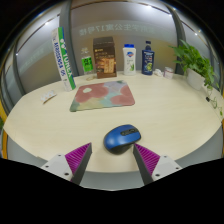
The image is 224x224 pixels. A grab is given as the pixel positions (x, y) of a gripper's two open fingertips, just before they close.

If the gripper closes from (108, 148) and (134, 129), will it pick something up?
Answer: No

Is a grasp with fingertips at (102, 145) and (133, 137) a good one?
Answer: No

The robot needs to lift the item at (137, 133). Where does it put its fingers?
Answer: [[107, 130], [124, 157]]

